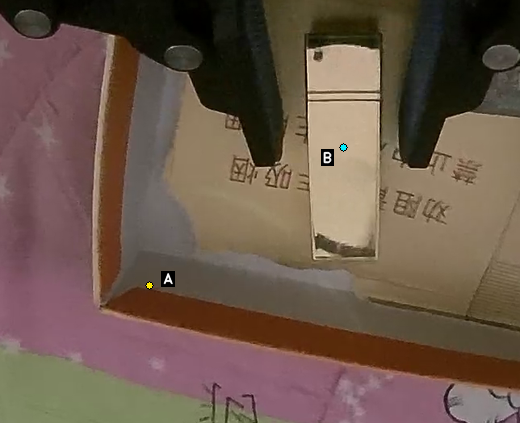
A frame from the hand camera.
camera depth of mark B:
11.9 cm.
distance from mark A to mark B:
6.5 cm.
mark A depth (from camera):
13.7 cm.
